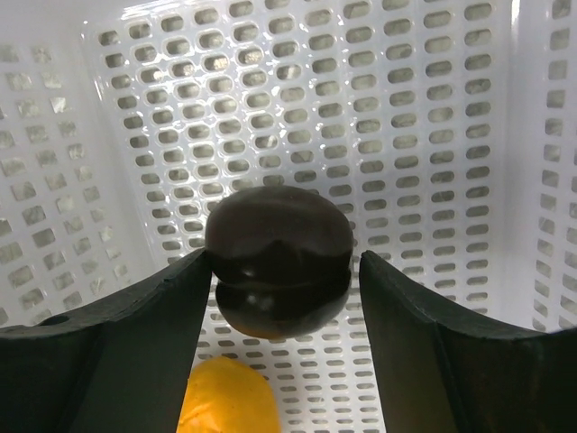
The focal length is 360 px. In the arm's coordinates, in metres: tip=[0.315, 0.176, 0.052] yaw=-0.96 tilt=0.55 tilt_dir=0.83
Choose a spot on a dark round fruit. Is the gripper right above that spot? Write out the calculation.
Dark round fruit: pixel (279, 241)
Spot straight below the gripper: (282, 258)
Offset right in the image ≈ 0.002 m
Offset up in the image ≈ 0.015 m
Image right, in the arm's axes = (cos(yaw), sin(yaw)) = (cos(-0.96), sin(-0.96)) = (0.574, -0.819)
Image up, in the arm's axes = (-sin(yaw), cos(yaw)) = (0.819, 0.574)
Move = offset right · image right + offset up · image up = 0.002 · (0.574, -0.819) + 0.015 · (0.819, 0.574) = (0.013, 0.007) m
Target = tip + move = (0.315, 0.176) + (0.013, 0.007) = (0.328, 0.183) m
Distance to move = √(0.013² + 0.007²) = 0.015 m
Lined up (within 0.02 m)? 0.015 < 0.02, so yes
